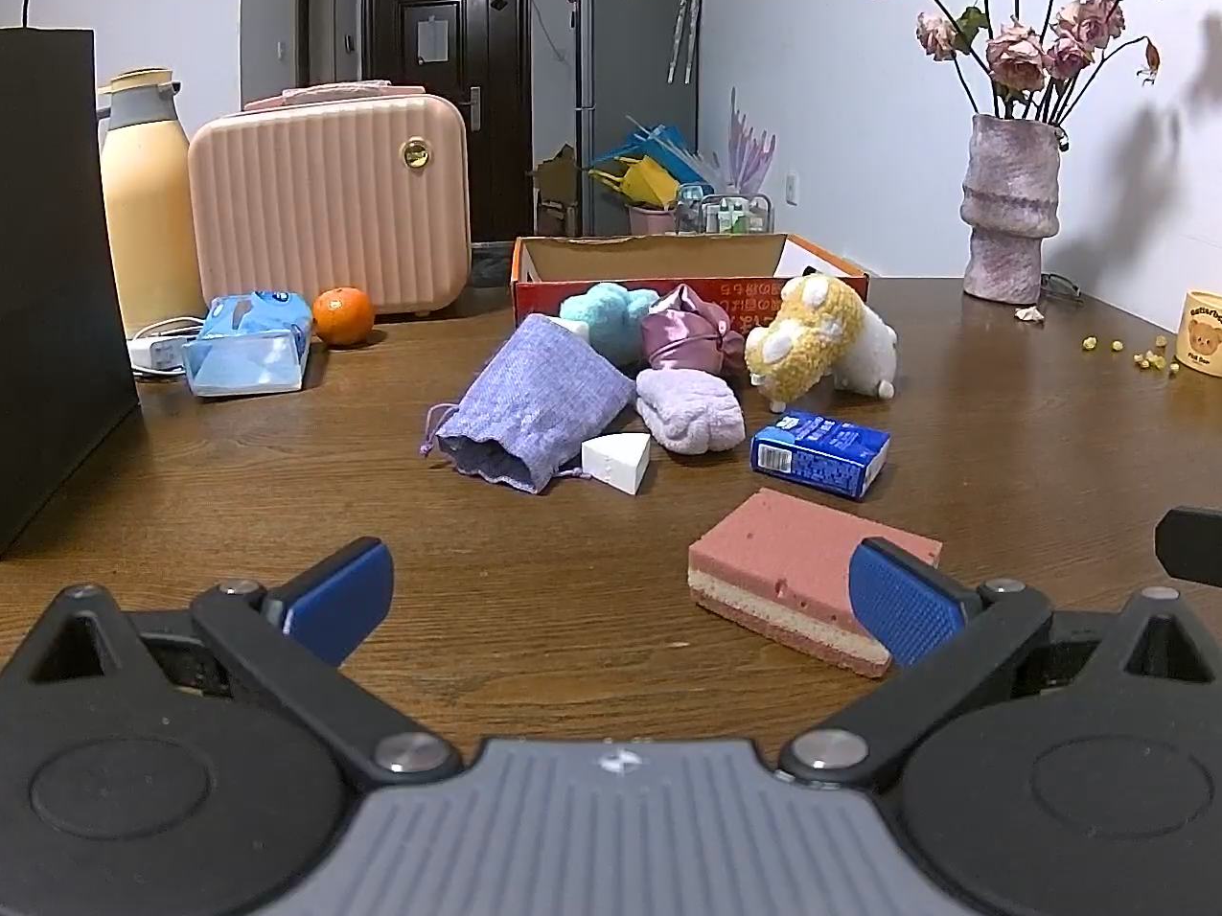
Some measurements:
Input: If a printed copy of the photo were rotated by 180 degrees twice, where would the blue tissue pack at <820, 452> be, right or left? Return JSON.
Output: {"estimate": "right"}
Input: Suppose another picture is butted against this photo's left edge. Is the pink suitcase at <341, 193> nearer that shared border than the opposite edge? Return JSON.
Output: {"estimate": "yes"}
